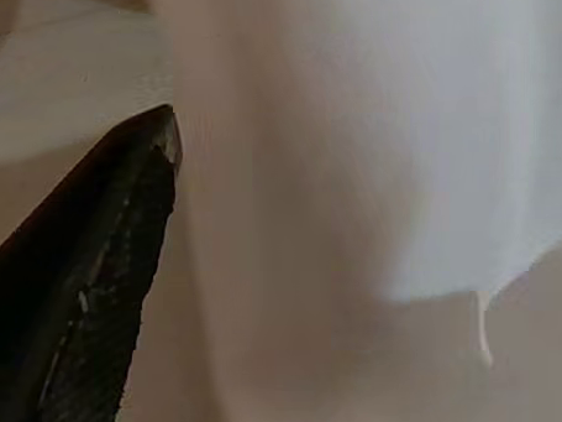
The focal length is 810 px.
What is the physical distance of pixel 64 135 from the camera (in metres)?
0.709

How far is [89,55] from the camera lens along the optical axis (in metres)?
0.711

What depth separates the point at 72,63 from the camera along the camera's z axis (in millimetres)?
710

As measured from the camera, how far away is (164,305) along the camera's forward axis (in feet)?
2.357

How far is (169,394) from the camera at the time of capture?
708 millimetres

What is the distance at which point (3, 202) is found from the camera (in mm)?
706

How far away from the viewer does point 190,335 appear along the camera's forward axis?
71.2cm

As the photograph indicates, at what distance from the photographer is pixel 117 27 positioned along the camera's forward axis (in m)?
0.713
